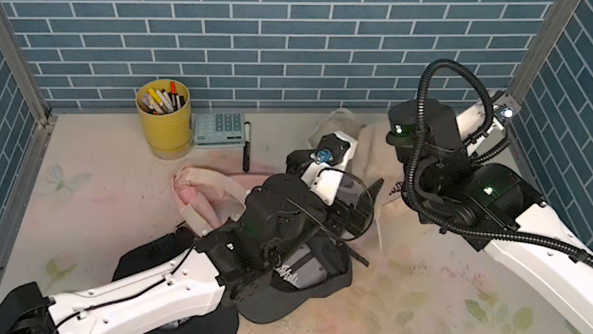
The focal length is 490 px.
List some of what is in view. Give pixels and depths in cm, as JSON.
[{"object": "yellow pen holder cup", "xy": [163, 105], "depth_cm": 109.7}]
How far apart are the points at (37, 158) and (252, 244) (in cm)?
79.2
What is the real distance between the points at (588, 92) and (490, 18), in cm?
24.9
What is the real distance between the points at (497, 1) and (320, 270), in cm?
68.2
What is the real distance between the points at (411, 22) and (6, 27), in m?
0.88
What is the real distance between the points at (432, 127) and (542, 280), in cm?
18.1
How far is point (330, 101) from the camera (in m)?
1.25
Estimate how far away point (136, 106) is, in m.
1.03
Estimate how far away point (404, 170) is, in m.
0.55
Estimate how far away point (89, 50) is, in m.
1.12
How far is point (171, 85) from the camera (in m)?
1.08
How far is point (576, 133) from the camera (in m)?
1.01
